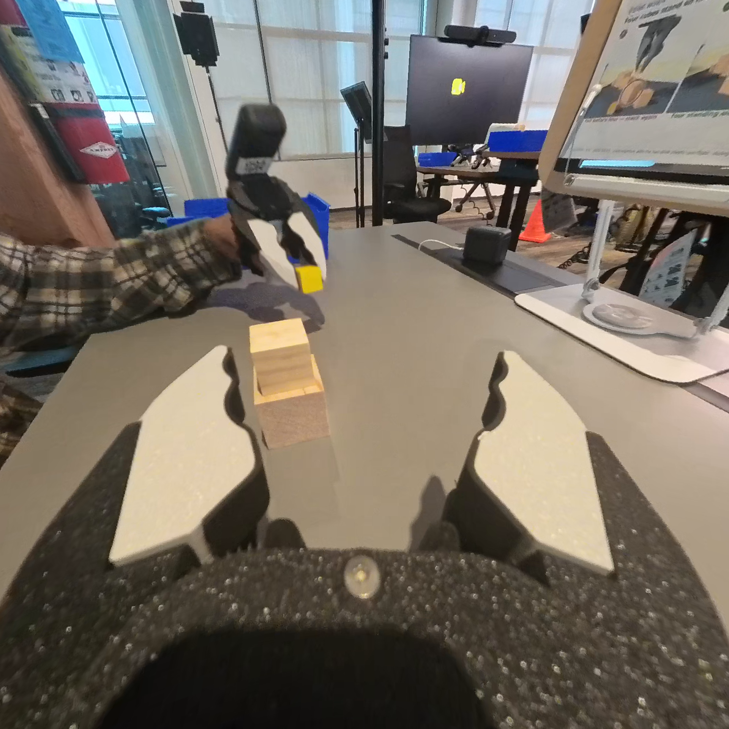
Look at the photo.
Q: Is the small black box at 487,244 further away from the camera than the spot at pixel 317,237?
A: yes
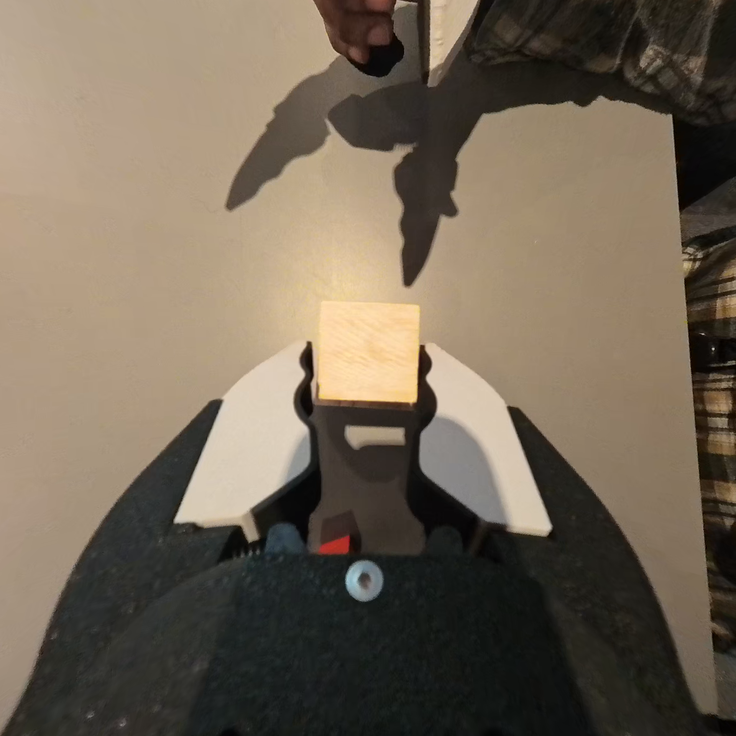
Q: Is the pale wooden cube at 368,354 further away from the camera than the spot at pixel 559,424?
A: no
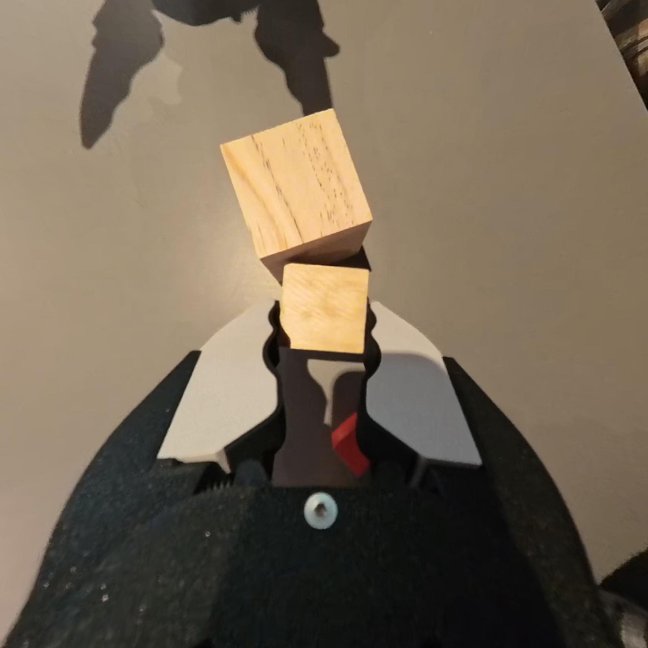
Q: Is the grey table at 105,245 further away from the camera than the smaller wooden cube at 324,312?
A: yes
